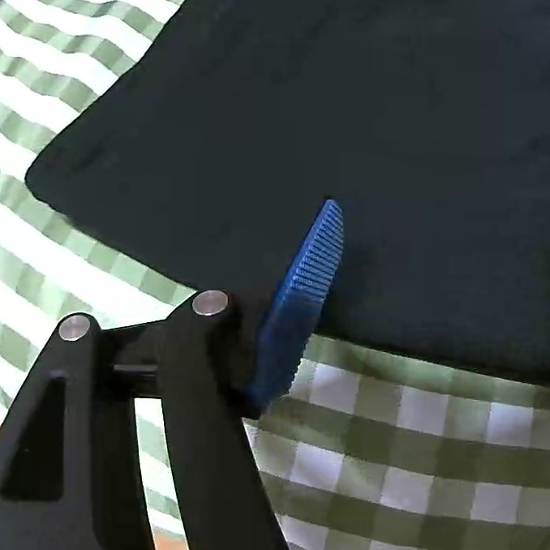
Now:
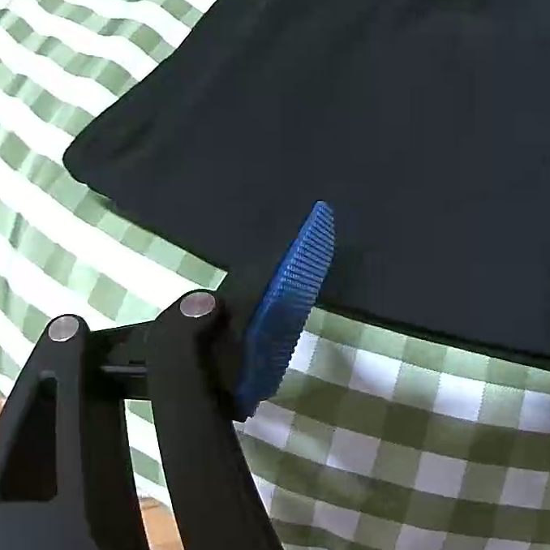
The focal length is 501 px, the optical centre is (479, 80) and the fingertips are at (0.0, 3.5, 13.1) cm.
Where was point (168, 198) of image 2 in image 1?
[130, 214]
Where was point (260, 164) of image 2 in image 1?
[218, 175]
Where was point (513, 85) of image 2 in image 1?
[475, 82]
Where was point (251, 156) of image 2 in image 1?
[209, 168]
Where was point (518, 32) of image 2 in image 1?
[480, 26]
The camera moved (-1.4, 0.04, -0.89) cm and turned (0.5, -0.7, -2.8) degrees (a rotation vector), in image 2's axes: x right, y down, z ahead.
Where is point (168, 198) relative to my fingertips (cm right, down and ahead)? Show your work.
Same point in image 1: (130, 214)
Lens distortion: too large to triangulate
Depth ≈ 15.6 cm
Right of the camera ≈ -11.5 cm
Down from the camera ≈ 4.4 cm
Offset = (right, down, depth) − fingertips = (-11.5, 4.4, 15.6) − (0.0, 3.5, 13.1) = (-11.5, 0.9, 2.5) cm
Would the fingertips close on that exact spot? no
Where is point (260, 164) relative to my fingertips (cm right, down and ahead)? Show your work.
Same point in image 1: (218, 175)
Lens distortion: too large to triangulate
Depth ≈ 17.4 cm
Right of the camera ≈ -8.2 cm
Down from the camera ≈ 3.2 cm
Offset = (right, down, depth) − fingertips = (-8.2, 3.2, 17.4) − (0.0, 3.5, 13.1) = (-8.2, -0.3, 4.3) cm
Would the fingertips close on that exact spot? no
